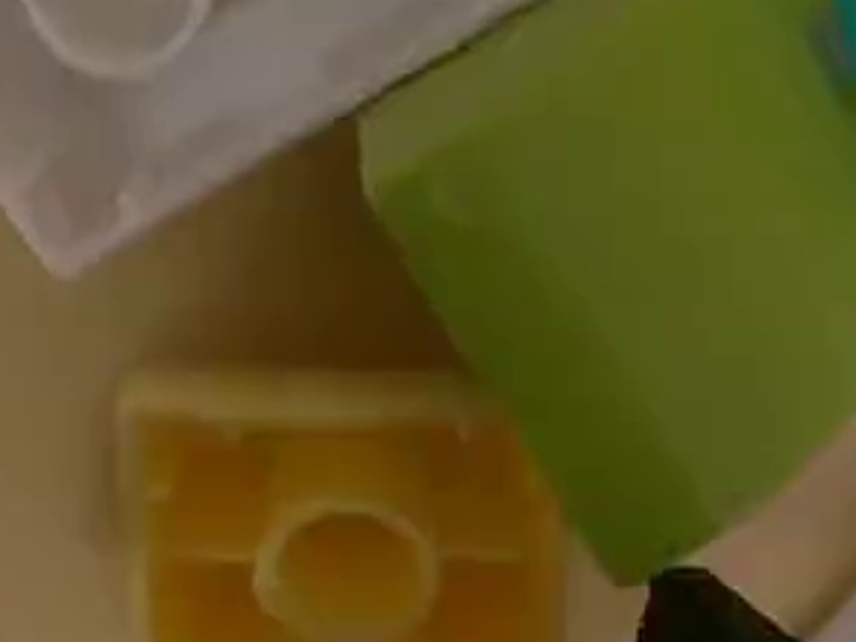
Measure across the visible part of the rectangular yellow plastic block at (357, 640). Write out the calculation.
Physical size: about 3.3 cm
Endpoints: (145, 640), (561, 640)
Size in the image = 561 - 145 = 416 px
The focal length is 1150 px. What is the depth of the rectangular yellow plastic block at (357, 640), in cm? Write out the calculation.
Distance from the camera = focal length * physical size / size in the image = 1150 * 3.3 / 416 = 9.1 cm
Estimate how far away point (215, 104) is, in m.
0.083
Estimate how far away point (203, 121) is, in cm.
8.3
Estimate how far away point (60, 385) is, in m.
0.105
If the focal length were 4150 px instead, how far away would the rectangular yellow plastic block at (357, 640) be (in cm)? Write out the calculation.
Distance from the camera = focal length * physical size / size in the image = 4150 * 3.3 / 416 = 32.9 cm
